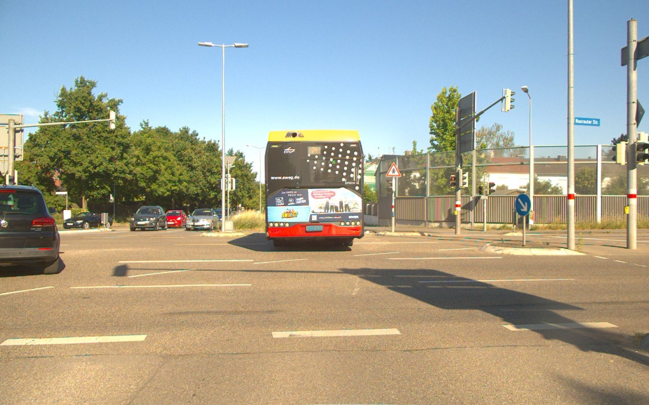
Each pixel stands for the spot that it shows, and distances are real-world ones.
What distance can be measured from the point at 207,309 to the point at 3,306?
2916 millimetres

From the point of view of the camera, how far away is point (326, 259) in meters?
13.3

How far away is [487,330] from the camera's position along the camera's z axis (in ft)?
21.5

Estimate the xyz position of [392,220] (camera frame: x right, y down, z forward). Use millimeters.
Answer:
(5655, 1415, 46616)

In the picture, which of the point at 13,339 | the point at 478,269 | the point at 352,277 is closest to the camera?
the point at 13,339

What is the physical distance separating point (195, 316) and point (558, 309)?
4.92 metres

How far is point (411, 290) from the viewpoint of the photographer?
29.5 ft

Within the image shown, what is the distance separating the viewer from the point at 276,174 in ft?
45.4

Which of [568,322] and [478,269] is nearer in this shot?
[568,322]

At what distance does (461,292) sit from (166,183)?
63487mm

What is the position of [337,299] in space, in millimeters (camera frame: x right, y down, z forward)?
(191, 1378, 8293)

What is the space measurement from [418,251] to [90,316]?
9360mm

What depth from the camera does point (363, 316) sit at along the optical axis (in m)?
7.20

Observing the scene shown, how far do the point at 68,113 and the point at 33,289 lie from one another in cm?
5122

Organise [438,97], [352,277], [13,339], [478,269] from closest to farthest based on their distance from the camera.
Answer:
[13,339] → [352,277] → [478,269] → [438,97]

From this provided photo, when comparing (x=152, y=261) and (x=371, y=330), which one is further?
(x=152, y=261)

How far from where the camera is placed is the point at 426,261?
12869 mm

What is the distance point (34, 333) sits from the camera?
6375 millimetres

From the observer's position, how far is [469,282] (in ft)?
32.3

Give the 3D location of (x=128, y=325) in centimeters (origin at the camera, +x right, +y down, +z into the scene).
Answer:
(-239, 143, 682)

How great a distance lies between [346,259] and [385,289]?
12.6 feet

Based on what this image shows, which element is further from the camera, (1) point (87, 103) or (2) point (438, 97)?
(1) point (87, 103)

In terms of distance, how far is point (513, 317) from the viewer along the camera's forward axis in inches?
281
